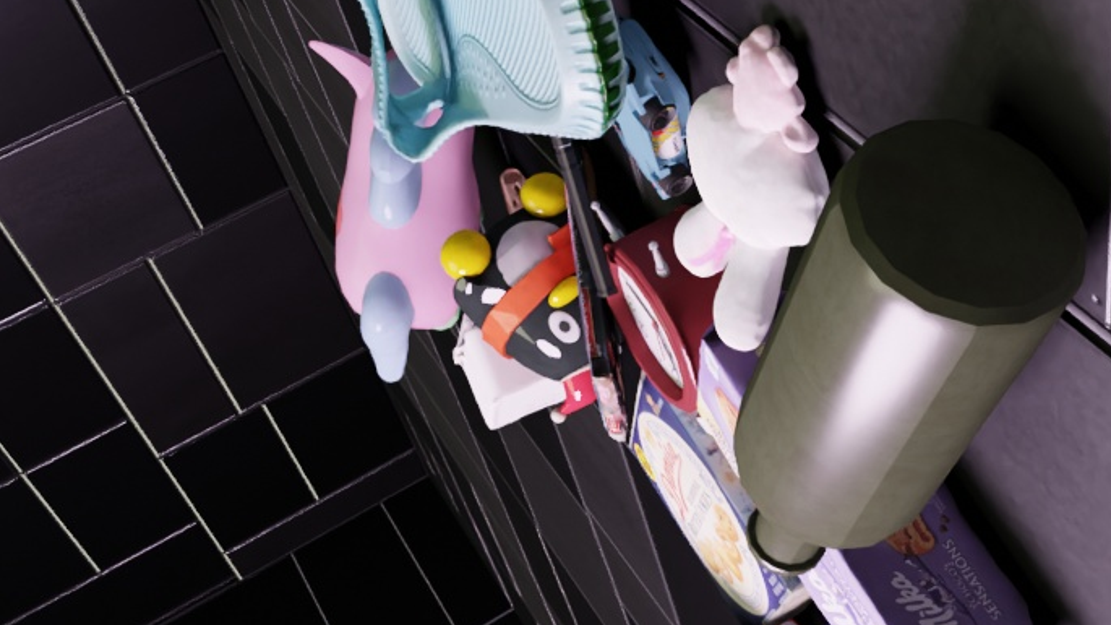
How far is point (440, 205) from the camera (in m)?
0.90
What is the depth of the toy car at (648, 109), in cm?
64.6
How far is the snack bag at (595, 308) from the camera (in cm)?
79.4
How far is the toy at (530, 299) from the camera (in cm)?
88.9
